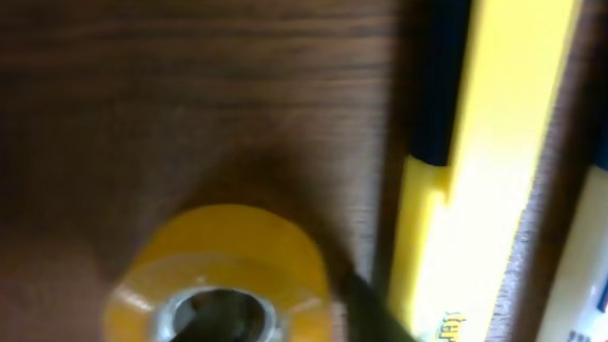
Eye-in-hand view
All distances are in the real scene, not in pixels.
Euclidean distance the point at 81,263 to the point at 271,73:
7.7 cm
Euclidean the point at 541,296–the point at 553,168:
4.2 cm
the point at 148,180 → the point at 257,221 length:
3.0 cm
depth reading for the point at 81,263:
9.6 cm
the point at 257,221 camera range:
8.2 cm
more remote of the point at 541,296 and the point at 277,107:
the point at 541,296
